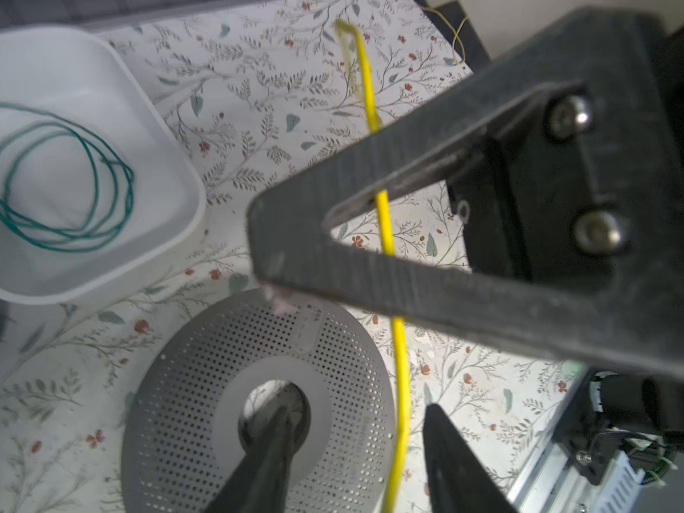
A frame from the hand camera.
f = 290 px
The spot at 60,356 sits 10.4 in from the camera.
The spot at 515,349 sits 2.0 in from the camera.
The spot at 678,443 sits 10.7 in from the camera.
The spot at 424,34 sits 21.4 in from the camera.
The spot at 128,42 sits 15.1 in from the camera.
